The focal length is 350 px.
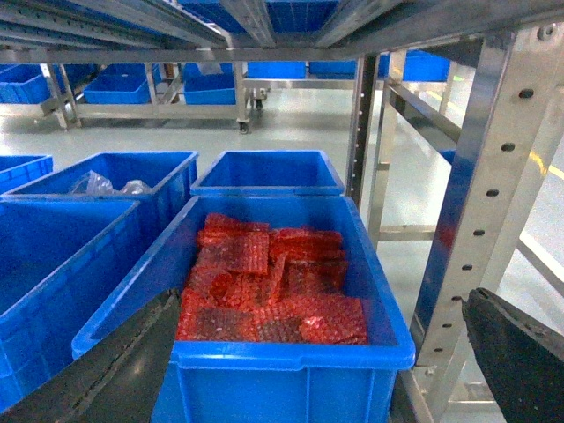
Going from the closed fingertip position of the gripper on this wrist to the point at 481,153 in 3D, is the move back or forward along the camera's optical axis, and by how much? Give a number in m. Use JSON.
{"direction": "forward", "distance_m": 0.228}

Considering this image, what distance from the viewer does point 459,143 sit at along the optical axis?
0.360 meters

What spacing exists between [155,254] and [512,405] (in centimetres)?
52.0

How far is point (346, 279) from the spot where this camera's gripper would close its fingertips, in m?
0.597

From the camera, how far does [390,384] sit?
36.6 cm

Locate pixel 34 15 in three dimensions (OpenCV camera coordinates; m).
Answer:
(-0.313, -0.251, 0.437)

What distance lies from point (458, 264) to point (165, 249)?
0.430 metres

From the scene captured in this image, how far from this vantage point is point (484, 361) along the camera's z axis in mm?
92

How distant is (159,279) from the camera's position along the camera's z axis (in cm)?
54.3

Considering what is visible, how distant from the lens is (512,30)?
10.86 inches

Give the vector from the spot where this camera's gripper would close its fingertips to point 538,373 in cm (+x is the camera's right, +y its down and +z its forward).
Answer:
(4.4, 1.0, -2.6)

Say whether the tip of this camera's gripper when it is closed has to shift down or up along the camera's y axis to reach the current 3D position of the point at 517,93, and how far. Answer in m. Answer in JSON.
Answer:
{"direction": "up", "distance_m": 0.129}

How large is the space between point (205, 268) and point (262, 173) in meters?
0.655

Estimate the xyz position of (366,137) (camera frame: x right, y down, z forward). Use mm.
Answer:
(223, -235, 1017)

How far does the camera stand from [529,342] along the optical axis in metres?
0.078

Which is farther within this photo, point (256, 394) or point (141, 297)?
point (141, 297)

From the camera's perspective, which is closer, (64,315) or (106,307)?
(106,307)

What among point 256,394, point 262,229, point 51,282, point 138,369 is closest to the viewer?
point 138,369

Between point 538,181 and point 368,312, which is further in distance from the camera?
point 368,312

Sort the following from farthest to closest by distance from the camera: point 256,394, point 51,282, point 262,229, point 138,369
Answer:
point 262,229
point 51,282
point 256,394
point 138,369

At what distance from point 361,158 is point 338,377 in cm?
78.2

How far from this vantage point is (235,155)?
1218 mm

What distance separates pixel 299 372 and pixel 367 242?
0.890 ft

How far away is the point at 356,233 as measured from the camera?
2.042ft

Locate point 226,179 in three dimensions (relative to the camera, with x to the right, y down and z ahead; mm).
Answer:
(-196, -126, 1129)

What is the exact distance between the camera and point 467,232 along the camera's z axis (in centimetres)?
37.6

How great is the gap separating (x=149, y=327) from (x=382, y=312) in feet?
1.232
